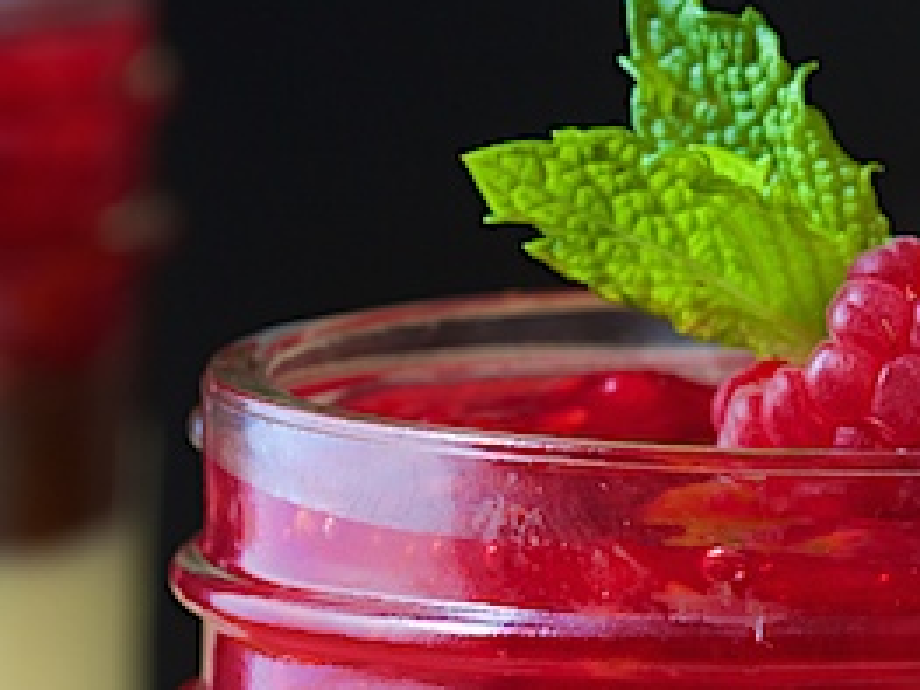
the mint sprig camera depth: 12.3 inches
